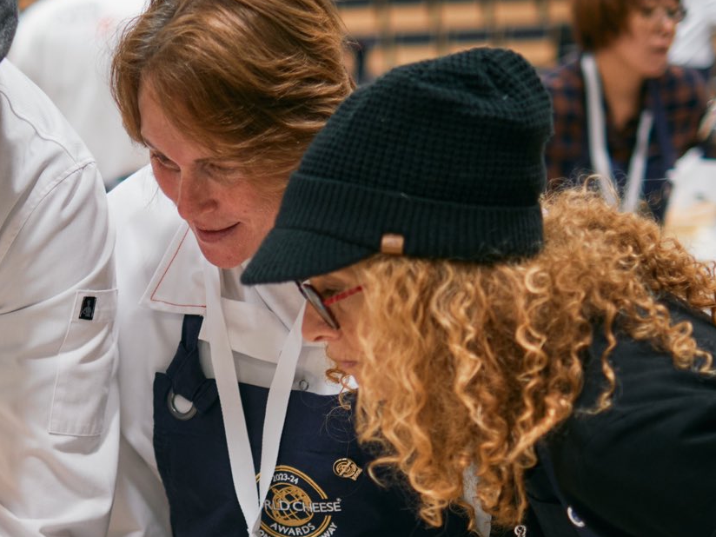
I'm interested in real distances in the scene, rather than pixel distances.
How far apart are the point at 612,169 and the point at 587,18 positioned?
40cm

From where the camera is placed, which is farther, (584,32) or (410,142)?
(584,32)

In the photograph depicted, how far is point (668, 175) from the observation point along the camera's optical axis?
3837mm

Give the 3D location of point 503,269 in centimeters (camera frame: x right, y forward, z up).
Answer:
(10, 110, 0)

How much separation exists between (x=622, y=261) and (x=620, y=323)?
0.07 metres

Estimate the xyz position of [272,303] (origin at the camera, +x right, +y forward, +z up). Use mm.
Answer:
(-86, 1489, -35)

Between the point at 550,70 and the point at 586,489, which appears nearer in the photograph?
the point at 586,489

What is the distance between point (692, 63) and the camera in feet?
23.3

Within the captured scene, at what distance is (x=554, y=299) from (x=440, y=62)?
0.19 meters

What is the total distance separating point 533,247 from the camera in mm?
1112

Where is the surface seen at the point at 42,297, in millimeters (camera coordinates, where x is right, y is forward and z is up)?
(-306, 1418, -27)

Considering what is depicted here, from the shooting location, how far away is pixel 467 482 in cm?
130

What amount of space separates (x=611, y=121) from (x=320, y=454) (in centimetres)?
260

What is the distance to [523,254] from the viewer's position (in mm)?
1108

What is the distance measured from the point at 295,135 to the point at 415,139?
1.08 ft

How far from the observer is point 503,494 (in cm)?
116

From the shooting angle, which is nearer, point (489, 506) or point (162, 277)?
point (489, 506)

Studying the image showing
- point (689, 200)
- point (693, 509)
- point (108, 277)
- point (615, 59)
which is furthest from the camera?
point (689, 200)

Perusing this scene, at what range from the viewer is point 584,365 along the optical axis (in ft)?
3.60

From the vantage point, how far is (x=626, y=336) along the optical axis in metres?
1.11

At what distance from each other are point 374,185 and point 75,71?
3.89 metres

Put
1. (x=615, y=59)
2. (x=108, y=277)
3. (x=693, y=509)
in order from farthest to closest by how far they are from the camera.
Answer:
(x=615, y=59), (x=108, y=277), (x=693, y=509)

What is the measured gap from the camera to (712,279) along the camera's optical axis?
1262 mm
